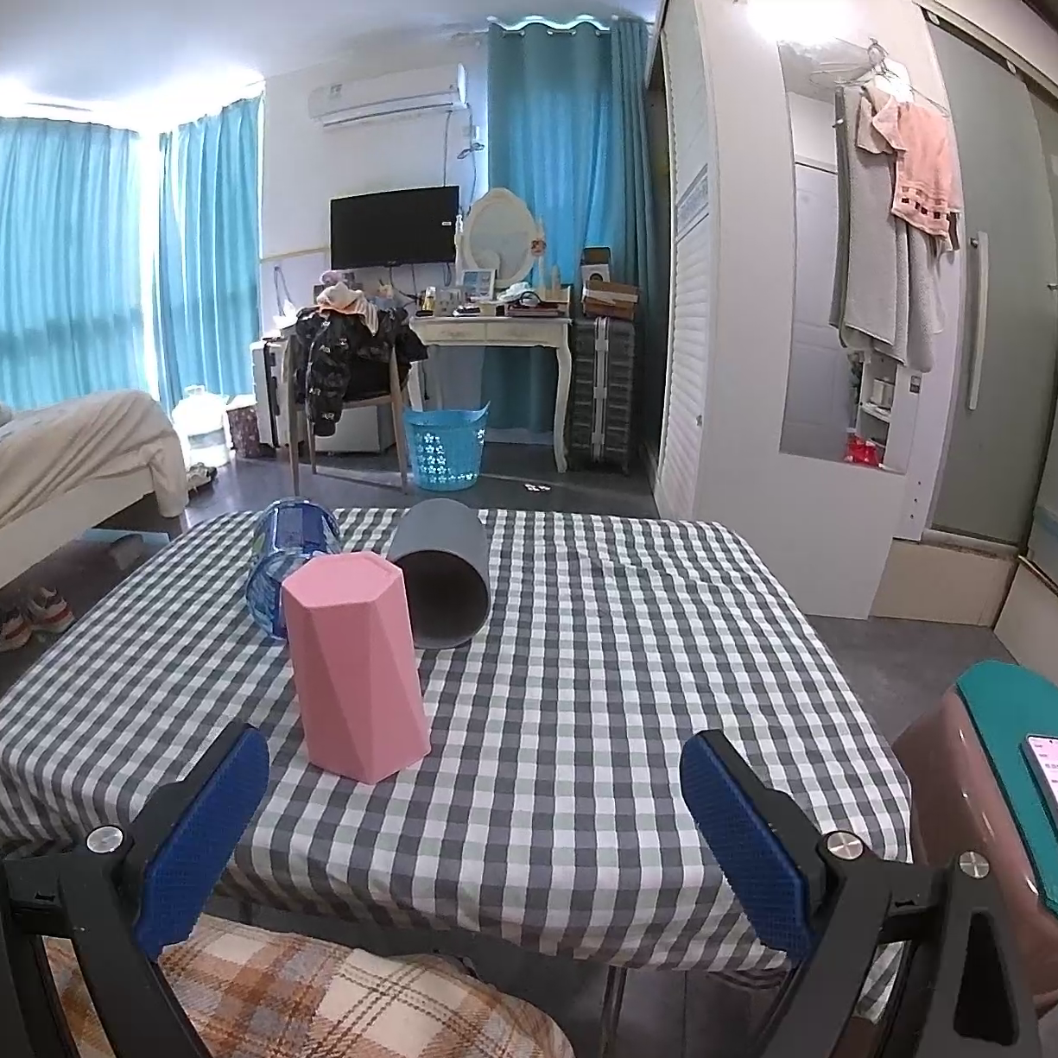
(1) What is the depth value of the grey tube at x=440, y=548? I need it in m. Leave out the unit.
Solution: 0.307
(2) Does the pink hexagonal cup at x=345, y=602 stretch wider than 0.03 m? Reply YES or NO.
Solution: YES
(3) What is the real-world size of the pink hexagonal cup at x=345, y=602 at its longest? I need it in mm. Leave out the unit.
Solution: 107
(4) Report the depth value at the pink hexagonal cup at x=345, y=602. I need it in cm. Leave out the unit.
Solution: 20.4
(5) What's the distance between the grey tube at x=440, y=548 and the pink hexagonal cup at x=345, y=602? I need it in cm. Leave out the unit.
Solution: 11.1
